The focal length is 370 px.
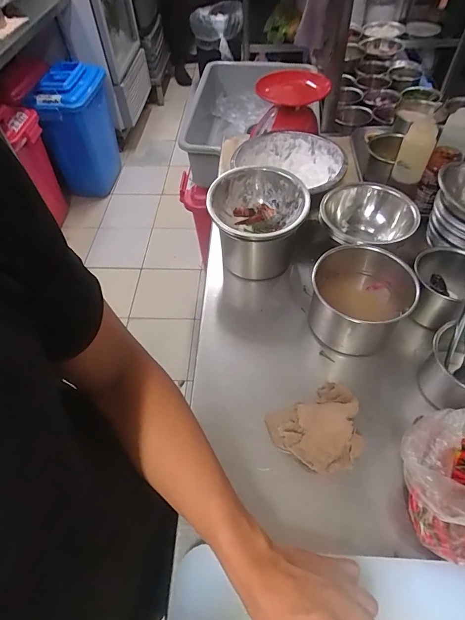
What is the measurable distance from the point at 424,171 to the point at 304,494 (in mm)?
618

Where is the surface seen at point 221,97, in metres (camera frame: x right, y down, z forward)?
(-0.043, -0.866, 1.512)

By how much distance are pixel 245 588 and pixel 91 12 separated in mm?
2563

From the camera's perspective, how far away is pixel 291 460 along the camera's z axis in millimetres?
510

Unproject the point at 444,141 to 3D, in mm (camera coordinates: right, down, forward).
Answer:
(396, -315, 694)

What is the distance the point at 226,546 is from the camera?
35.9 centimetres

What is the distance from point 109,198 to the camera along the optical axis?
7.672ft

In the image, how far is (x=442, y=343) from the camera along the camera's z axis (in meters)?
0.563

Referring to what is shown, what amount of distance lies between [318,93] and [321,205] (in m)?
0.361

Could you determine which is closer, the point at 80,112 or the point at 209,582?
the point at 209,582

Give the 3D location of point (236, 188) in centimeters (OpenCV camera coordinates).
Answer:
(0.6, -21.1, 64.5)

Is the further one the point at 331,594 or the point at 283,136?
the point at 283,136

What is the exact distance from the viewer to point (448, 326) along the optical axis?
531mm

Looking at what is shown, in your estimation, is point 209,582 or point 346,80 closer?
point 209,582

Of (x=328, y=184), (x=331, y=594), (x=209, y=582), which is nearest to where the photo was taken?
(x=331, y=594)

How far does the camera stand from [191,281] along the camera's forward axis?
1.875m

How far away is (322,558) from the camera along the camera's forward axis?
15.06 inches

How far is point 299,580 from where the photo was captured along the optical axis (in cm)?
35.0

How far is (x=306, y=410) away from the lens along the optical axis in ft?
1.660

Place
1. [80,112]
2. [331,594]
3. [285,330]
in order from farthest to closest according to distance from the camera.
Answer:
[80,112] > [285,330] > [331,594]

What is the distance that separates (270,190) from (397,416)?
448 mm

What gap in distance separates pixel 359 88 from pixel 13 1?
5.157ft

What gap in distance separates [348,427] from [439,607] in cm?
19.5
